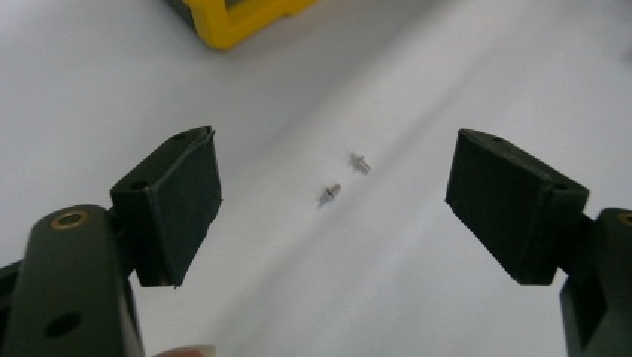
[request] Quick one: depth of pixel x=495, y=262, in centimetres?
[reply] around 21.9 centimetres
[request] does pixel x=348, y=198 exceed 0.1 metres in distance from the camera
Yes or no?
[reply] yes
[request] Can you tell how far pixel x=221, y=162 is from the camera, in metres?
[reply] around 0.220 metres
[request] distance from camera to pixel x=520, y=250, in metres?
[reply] around 0.080 metres
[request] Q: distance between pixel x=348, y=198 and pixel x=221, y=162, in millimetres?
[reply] around 90 millimetres
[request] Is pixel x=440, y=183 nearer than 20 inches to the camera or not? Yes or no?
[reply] yes
